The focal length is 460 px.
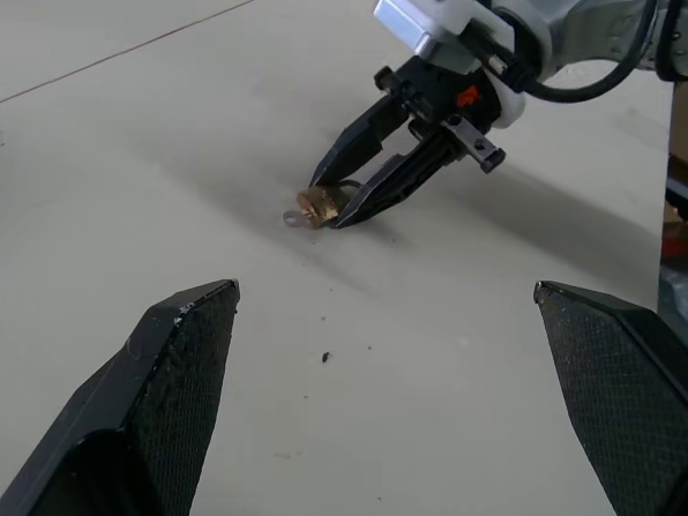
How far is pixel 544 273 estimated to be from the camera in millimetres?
257

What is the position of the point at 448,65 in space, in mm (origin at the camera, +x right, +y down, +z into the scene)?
(47, -87, 204)

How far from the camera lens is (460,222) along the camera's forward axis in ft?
0.87

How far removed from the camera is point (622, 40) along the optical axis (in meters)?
0.24

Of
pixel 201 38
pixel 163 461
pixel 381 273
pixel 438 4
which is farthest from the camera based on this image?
pixel 201 38

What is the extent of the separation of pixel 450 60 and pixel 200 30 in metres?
0.21

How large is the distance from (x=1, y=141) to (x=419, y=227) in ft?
0.72

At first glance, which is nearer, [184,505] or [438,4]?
[184,505]

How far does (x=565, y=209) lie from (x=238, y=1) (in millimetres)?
298

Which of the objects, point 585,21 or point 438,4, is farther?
point 585,21

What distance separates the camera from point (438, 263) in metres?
0.24

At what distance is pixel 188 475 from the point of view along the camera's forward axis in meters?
0.07

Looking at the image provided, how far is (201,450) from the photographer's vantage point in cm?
7.5

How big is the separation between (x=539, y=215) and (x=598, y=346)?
0.23 metres

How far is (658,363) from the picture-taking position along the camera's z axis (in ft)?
0.21

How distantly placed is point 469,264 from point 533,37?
0.12 meters

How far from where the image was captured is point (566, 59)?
0.821 ft

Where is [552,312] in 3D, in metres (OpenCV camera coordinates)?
(0.043, 0.011, 0.093)

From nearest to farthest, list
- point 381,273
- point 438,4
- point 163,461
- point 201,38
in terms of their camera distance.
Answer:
point 163,461 → point 438,4 → point 381,273 → point 201,38

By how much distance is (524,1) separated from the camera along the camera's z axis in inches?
9.04

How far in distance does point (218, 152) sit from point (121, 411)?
21.6cm

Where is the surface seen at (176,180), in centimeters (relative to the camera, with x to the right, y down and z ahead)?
(-8.7, -4.0, 23.7)

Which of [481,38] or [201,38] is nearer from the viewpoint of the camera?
[481,38]
